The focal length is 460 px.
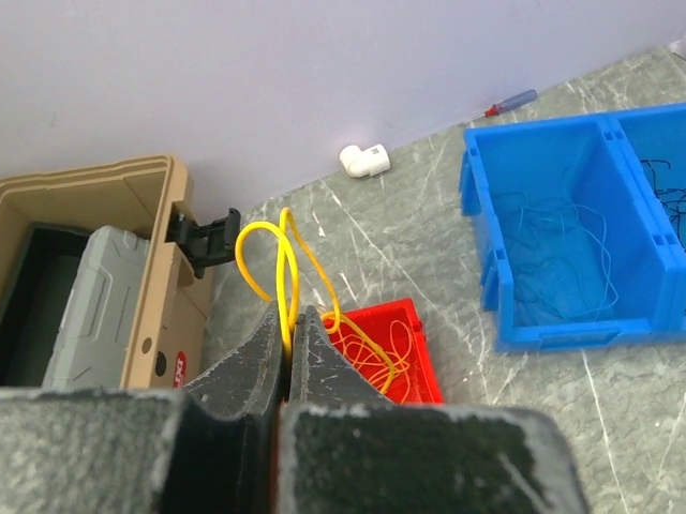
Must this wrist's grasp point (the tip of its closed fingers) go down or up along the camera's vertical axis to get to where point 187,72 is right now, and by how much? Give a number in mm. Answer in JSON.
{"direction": "up", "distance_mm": 221}

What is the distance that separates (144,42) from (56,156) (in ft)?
0.57

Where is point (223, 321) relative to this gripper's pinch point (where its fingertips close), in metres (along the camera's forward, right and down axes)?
(0.423, -0.135, 0.063)

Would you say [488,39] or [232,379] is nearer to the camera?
[232,379]

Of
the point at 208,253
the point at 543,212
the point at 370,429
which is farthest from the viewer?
the point at 543,212

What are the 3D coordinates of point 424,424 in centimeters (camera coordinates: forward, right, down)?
(3.3, 0.6, 1.2)

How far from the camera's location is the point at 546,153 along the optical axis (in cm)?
56.0

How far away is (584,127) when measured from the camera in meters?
0.53

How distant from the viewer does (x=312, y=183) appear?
676 millimetres

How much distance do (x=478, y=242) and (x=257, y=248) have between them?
28.5 centimetres

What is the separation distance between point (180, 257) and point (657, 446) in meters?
0.49

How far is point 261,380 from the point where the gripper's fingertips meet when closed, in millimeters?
65

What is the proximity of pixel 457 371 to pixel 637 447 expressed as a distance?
0.17 meters

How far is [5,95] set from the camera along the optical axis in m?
0.45

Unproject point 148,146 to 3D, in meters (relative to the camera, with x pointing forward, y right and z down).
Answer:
(0.546, -0.236, -0.134)

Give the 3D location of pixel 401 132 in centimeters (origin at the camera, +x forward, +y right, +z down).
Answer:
(68.1, 8.4, -18.2)

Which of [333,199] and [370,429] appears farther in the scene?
[333,199]

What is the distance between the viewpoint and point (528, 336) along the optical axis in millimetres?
462

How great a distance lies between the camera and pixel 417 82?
0.62 metres

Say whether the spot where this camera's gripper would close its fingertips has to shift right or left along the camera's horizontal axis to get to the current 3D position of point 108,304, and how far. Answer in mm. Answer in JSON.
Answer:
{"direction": "left", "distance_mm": 220}

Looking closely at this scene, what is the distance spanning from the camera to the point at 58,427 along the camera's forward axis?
31mm

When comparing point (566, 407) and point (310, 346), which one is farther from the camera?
point (566, 407)

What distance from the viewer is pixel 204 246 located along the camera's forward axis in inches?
18.51

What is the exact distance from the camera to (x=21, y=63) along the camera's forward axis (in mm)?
430

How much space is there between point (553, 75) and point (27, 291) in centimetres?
76.5

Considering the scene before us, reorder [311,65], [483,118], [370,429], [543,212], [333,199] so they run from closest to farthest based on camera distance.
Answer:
[370,429]
[311,65]
[543,212]
[333,199]
[483,118]

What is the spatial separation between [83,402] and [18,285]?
22.31 inches
